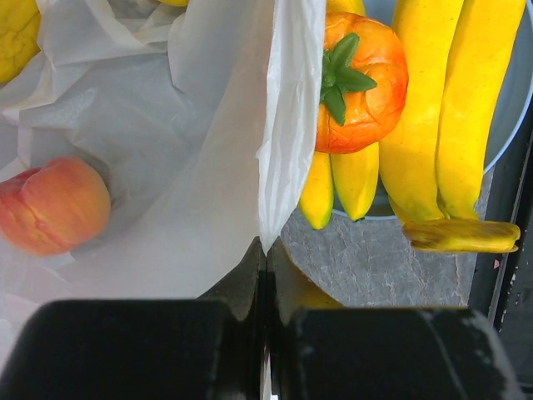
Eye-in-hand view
Since the plastic bag at [196, 132] won't move, the yellow fruit at [487, 25] must go to the left in the image to meet it.
Sliding the plastic bag at [196, 132] over to the yellow fruit at [487, 25] would move it in the image in this vertical direction: up.
